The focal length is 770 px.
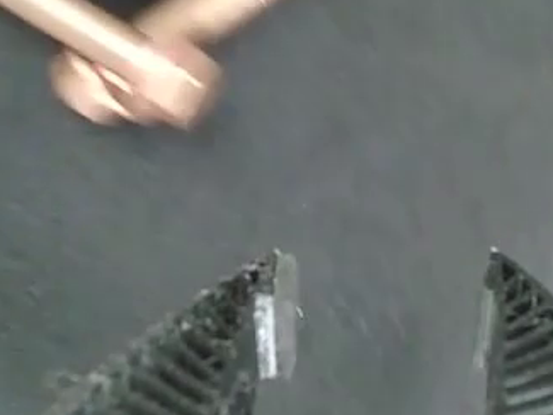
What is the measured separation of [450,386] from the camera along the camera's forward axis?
209mm

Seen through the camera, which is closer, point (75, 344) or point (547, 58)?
point (547, 58)

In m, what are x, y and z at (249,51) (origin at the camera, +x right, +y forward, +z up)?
(-0.006, 0.168, 0.034)

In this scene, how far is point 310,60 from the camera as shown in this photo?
6.58 inches

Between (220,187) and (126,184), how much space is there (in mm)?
23

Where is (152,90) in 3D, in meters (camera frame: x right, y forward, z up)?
(-0.024, 0.152, 0.023)

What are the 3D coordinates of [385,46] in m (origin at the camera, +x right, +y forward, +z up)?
(0.023, 0.163, 0.034)

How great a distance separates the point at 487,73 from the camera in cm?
16.3

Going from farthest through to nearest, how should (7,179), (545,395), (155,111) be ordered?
(7,179), (155,111), (545,395)

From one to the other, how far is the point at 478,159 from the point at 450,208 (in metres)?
0.014

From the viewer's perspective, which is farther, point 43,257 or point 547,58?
point 43,257

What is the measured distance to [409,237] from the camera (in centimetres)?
18.7

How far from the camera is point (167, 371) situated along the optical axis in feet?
0.345

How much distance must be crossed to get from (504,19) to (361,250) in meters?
0.066

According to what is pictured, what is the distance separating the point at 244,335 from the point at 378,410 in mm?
111

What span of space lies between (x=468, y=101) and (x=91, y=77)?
0.264 feet

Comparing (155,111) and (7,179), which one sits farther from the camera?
(7,179)

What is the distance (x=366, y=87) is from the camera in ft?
0.553

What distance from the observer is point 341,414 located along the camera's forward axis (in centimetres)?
21.9

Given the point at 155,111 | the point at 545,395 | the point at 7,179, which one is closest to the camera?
the point at 545,395

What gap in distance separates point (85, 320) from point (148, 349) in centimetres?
11.1

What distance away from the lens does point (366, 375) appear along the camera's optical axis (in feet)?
0.691

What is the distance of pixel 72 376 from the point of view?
225 millimetres
